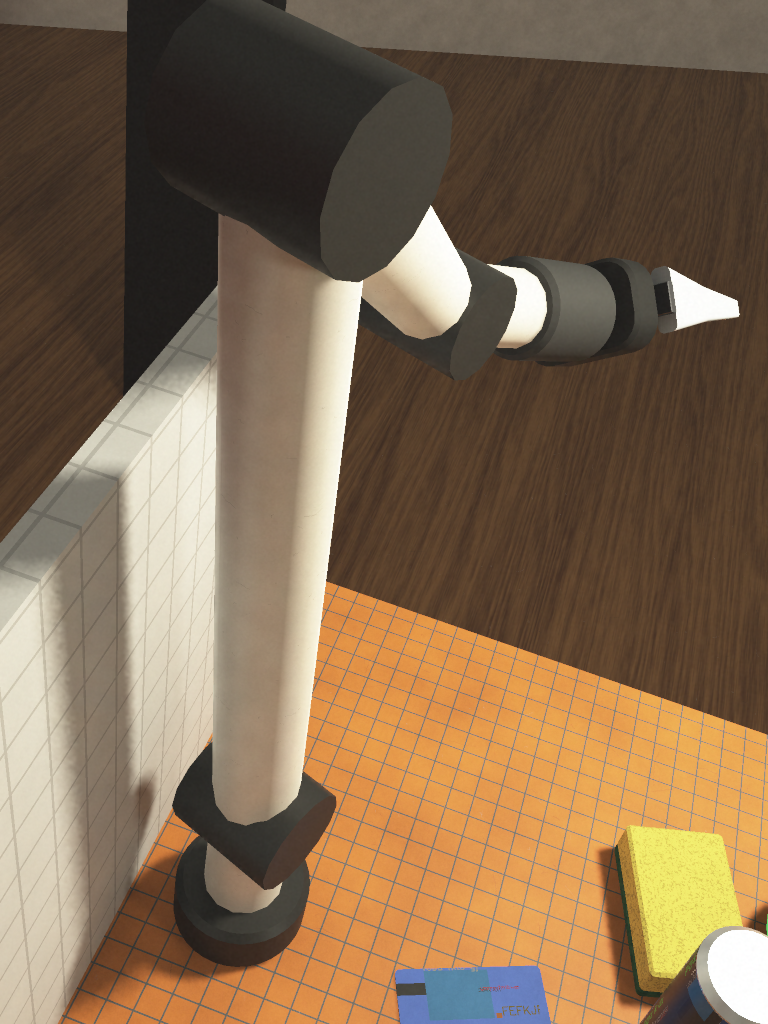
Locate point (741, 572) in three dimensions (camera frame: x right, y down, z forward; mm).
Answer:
(633, 107, 2017)

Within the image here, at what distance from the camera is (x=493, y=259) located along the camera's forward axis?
8.738ft

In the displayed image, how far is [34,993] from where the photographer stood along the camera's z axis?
21.03 inches

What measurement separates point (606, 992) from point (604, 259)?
1.393 ft

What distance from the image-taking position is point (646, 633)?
1.87 m

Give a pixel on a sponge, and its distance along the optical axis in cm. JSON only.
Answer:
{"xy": [671, 899], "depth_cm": 67.7}

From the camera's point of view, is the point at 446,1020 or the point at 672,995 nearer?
the point at 672,995

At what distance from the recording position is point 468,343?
0.56 meters

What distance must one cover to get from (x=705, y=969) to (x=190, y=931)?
272 millimetres

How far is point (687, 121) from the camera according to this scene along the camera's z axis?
3.45 meters

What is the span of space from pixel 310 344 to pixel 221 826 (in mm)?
307

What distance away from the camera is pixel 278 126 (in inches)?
11.19

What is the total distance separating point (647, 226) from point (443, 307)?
2581 millimetres

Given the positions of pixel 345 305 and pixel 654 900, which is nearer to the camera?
pixel 345 305

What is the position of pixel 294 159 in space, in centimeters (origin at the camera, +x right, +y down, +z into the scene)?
(-2.2, -8.8, 28.3)

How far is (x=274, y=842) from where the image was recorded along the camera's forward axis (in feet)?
1.81

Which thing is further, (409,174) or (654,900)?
(654,900)

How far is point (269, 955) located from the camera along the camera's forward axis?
63.2 centimetres
